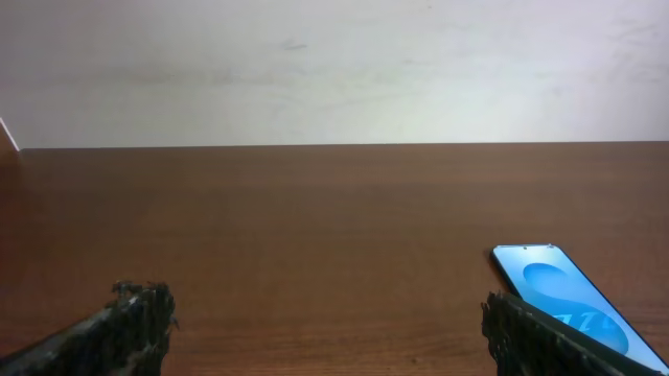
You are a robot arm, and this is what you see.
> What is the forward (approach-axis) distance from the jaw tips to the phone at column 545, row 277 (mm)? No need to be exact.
184 mm
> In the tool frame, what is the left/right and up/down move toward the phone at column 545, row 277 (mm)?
Right: 203 mm, then down: 148 mm
